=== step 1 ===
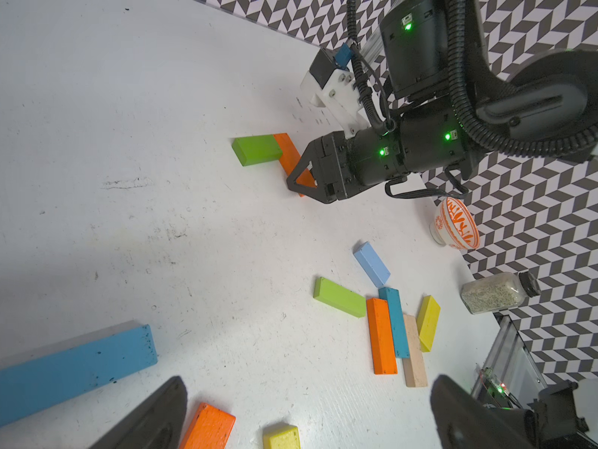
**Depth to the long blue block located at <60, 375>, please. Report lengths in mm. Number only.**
151

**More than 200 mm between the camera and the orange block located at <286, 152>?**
Yes.

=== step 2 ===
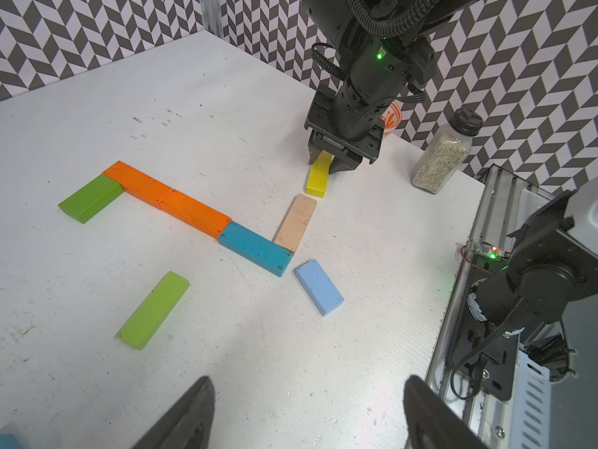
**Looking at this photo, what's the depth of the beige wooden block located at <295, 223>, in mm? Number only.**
340

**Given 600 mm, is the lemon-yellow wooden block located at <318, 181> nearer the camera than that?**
Yes.

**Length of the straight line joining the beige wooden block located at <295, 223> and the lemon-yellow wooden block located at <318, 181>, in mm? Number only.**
84

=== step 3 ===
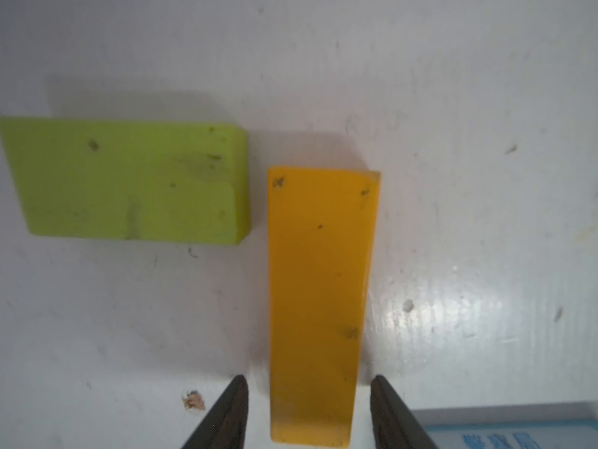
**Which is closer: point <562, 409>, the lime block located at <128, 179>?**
lime block located at <128, 179>

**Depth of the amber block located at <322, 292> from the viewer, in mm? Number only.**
69

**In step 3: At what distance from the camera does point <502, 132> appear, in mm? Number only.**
71

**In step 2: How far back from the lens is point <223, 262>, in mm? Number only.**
302

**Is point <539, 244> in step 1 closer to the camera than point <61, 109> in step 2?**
No.

